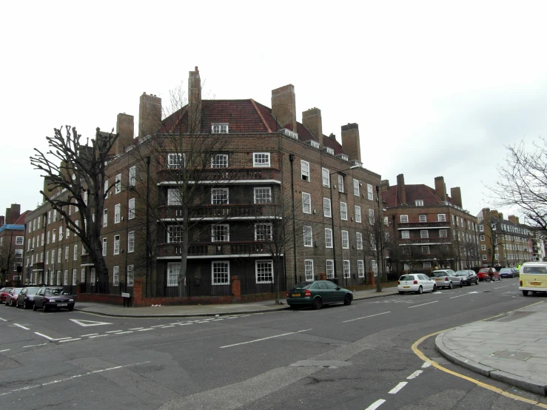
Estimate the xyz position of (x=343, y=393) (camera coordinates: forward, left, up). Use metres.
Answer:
(6.08, -1.09, -2.92)

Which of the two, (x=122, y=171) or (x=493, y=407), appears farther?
(x=122, y=171)

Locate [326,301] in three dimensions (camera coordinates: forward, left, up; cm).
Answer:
(2169, -291, -534)

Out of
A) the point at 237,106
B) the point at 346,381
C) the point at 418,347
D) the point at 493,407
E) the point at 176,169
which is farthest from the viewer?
the point at 237,106

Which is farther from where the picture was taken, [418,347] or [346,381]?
[418,347]

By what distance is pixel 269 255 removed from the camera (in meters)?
27.9

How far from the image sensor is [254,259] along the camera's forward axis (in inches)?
1131

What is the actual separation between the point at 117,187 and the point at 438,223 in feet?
175

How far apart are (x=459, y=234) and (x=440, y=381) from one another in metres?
72.1

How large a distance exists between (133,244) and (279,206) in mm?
14732

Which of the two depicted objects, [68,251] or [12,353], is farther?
[68,251]

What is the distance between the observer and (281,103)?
34.4 metres

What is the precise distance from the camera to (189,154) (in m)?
25.8

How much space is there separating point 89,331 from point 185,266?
11.0 meters

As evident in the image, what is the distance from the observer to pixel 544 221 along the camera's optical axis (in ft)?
51.3

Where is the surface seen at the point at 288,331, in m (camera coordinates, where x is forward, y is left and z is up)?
(12.76, -0.48, -4.13)

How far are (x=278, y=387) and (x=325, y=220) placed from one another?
29178mm

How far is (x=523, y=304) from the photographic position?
20156 millimetres

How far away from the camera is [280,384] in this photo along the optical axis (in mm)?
6570

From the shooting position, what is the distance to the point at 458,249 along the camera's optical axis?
5941 cm

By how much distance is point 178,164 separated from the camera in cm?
2556

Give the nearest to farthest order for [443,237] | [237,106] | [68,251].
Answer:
[237,106]
[68,251]
[443,237]

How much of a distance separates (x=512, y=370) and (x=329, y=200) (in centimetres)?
2970
